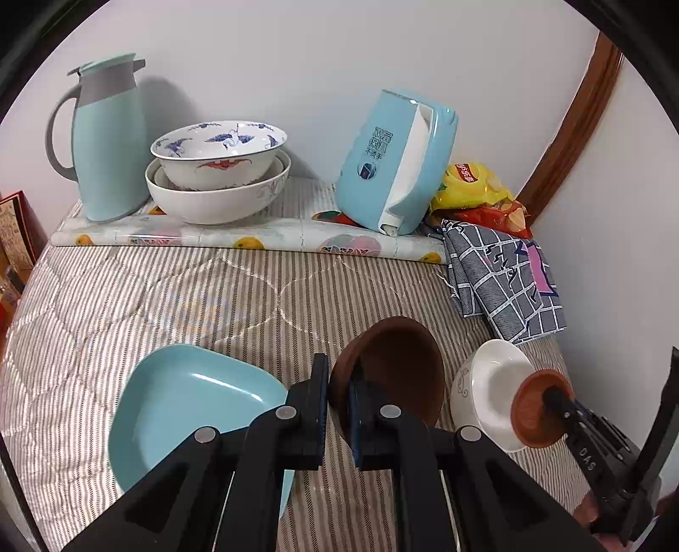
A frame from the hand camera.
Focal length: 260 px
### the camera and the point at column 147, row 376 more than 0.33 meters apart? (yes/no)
No

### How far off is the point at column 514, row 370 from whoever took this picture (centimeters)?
Approx. 24.1 centimeters

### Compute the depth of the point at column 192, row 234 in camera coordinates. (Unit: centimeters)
Approx. 26.8 centimeters

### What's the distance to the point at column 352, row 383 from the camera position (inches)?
Approx. 3.8 inches

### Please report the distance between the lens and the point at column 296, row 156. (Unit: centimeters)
Approx. 40.1 centimeters

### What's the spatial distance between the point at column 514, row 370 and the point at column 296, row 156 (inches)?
Approx. 18.0 inches

